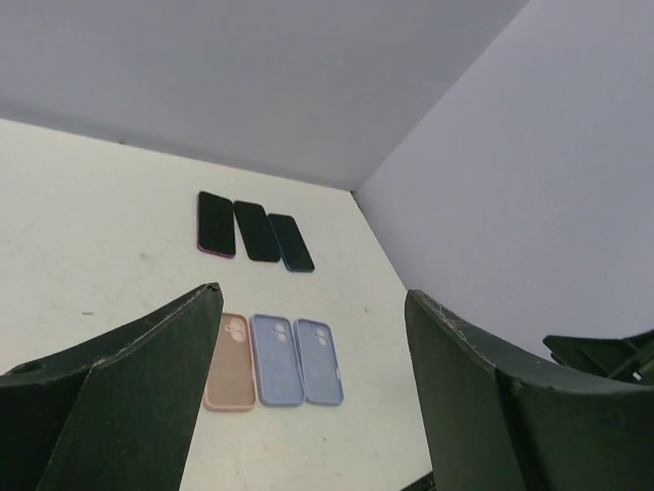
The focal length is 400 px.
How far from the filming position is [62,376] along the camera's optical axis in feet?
0.218

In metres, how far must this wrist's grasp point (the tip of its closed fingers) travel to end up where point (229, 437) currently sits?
0.446

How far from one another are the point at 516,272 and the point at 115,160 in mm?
827

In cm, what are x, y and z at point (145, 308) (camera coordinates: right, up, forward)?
(-25.1, -8.1, 56.0)

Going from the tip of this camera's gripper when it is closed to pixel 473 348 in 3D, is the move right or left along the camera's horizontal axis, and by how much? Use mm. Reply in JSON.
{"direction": "right", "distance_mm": 38}

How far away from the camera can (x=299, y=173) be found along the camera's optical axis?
3.405 ft

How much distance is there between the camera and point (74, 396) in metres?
0.065

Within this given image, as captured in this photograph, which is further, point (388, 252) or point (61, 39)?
point (388, 252)

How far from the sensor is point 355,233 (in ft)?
3.350

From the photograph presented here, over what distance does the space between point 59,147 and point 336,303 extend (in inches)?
21.87

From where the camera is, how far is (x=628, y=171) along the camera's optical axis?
2.424 ft

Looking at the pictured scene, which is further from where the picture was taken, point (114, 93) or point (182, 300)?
point (114, 93)

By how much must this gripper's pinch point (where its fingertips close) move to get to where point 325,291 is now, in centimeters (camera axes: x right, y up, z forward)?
(0.6, -6.5, 66.2)

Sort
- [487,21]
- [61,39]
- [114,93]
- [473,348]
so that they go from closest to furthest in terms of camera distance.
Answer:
[473,348] → [61,39] → [114,93] → [487,21]

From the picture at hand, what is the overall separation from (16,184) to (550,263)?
945 mm

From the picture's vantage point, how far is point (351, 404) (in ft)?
2.190

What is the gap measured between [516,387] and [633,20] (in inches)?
38.63

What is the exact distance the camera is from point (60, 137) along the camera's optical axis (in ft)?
2.173

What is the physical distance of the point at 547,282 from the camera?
2.706 feet

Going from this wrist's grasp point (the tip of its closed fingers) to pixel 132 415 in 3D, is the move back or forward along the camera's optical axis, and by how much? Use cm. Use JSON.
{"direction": "back", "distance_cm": 6.5}

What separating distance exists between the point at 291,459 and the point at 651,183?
0.772m

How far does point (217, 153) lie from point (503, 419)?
2.899ft

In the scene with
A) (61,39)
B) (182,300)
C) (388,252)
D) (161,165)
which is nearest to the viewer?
(182,300)

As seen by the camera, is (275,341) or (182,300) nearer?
(182,300)

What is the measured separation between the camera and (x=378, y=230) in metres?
1.134

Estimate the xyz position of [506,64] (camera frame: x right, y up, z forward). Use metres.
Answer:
(0.412, 0.420, 0.903)

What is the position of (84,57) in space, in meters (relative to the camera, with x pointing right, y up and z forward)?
(-0.370, 0.296, 0.611)
